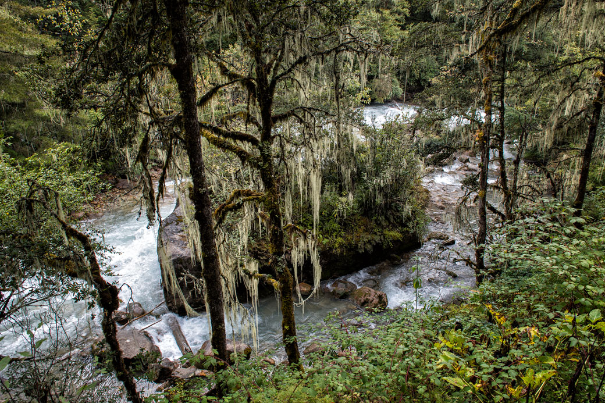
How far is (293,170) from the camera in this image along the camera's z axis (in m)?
6.74

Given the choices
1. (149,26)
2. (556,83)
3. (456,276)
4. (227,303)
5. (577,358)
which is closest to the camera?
(577,358)

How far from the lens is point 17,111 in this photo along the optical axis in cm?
1350

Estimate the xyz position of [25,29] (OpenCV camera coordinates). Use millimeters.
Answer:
(-11007, -6829, 11109)

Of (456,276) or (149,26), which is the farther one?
(456,276)

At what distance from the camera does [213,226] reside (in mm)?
4586

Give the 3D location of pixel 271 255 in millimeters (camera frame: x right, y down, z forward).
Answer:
(-593, 1039, 5418)

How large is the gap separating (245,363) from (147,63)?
5.12 m

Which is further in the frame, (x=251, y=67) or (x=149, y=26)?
(x=251, y=67)

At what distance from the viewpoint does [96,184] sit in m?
12.6

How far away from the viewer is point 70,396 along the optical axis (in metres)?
3.94

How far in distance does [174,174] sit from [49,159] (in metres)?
12.4

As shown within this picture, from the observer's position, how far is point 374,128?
461 inches

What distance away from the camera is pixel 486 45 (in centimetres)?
651

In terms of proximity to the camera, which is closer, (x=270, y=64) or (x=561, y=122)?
(x=270, y=64)

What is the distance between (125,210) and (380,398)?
15951 millimetres

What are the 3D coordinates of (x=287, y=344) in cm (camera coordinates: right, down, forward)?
(-28, 269, 525)

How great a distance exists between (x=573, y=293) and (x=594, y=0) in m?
6.26

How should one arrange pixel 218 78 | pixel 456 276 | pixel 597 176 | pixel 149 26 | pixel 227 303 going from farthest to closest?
1. pixel 597 176
2. pixel 456 276
3. pixel 218 78
4. pixel 227 303
5. pixel 149 26

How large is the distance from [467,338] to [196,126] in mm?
4407

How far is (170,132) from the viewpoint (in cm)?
426

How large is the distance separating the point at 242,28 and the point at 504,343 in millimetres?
5600

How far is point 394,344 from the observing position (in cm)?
355
